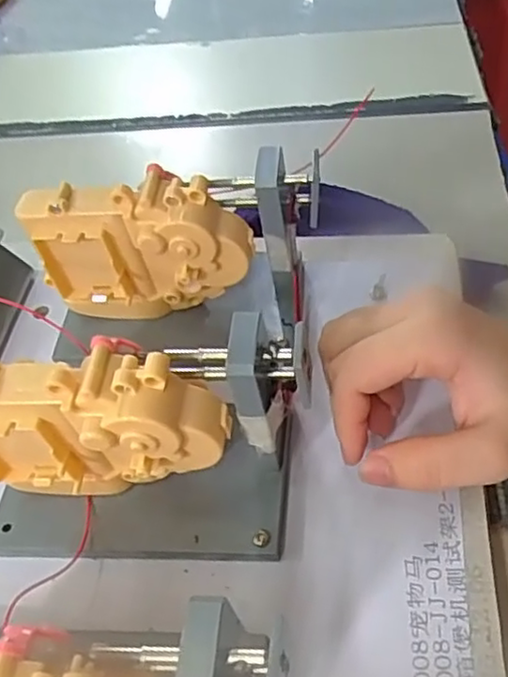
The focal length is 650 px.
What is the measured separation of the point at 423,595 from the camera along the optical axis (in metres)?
0.242

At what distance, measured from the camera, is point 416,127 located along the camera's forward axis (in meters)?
0.537

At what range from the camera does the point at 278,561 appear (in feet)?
0.847

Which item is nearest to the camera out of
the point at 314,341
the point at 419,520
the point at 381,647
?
the point at 381,647

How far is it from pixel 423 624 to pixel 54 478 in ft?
0.499

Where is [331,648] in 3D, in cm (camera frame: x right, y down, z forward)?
(3.0, 11.5, 23.5)

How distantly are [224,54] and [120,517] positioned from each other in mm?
545

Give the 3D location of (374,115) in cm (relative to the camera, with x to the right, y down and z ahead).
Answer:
(10.8, -19.3, 56.6)

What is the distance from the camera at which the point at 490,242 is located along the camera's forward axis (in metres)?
0.437

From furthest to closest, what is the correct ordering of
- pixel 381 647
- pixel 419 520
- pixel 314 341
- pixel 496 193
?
1. pixel 496 193
2. pixel 314 341
3. pixel 419 520
4. pixel 381 647

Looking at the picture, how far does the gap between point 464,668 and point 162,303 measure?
209 millimetres

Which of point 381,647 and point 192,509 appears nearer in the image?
point 381,647

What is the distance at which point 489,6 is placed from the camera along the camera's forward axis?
1.315 meters

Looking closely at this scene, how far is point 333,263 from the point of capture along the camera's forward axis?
1.169ft

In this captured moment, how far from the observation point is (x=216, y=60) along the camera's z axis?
0.688 metres

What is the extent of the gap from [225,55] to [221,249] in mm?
465

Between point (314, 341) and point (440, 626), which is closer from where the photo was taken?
point (440, 626)

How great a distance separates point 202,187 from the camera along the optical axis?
28.1 cm

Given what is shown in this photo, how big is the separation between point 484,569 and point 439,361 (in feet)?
0.275

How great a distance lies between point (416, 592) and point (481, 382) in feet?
0.278

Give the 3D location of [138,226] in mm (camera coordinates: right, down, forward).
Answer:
(-47, -47, 287)

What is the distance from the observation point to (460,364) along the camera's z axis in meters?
0.239

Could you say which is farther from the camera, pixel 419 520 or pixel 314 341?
pixel 314 341
